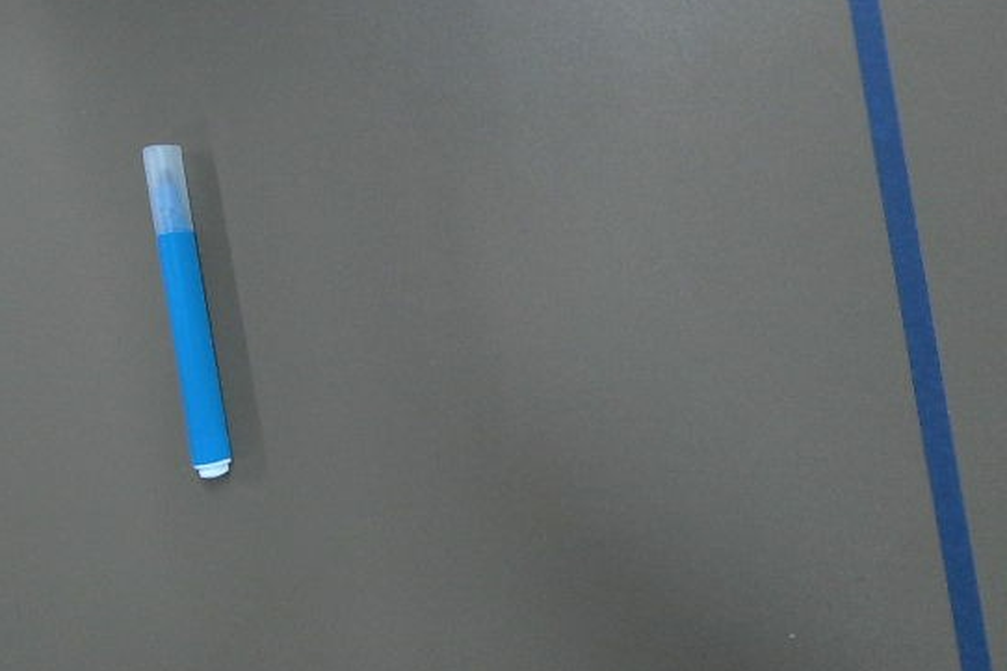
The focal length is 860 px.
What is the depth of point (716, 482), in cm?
31.9
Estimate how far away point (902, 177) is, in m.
0.308
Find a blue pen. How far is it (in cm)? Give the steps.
Location: (162, 158)
Edge pixels: (161, 145), (214, 476)
Size in pixels = sqrt((214 - 161)^2 + (476 - 145)^2) = 335 px
Real size ≈ 13.3 cm
Distance = focal length * real size / size in pixels = 860 * 13.3 / 335 = 34.1 cm
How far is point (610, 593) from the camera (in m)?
0.326
